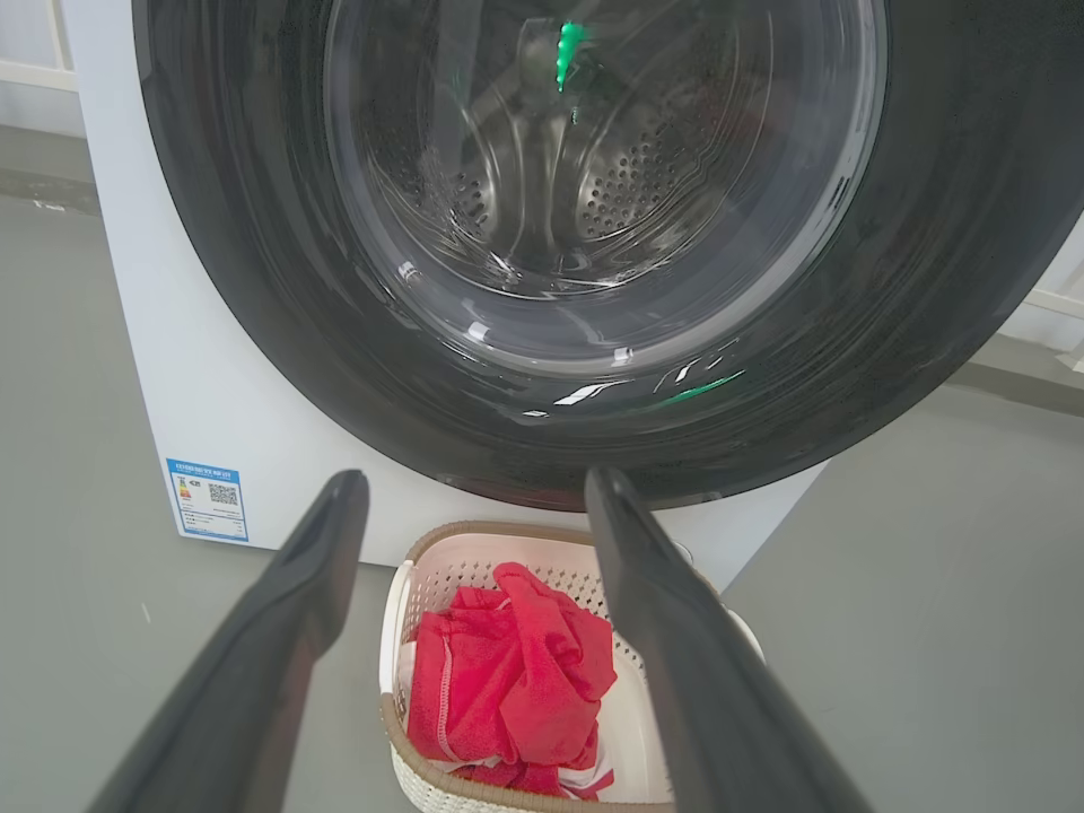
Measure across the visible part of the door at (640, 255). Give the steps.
Physical size ≈ 50.3 cm
Edges: (198, 255), (1054, 255)
Size in pixels = 1054 - 198 = 856 px
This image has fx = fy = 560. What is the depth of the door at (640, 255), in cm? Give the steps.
Distance from the camera = focal length * physical size / size in pixels = 560 * 50.3 / 856 = 32.9 cm
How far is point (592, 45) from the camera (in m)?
0.37
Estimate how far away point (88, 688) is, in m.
0.49
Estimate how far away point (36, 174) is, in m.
1.06
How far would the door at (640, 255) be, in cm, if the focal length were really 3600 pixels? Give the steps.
Distance from the camera = focal length * physical size / size in pixels = 3600 * 50.3 / 856 = 211.5 cm
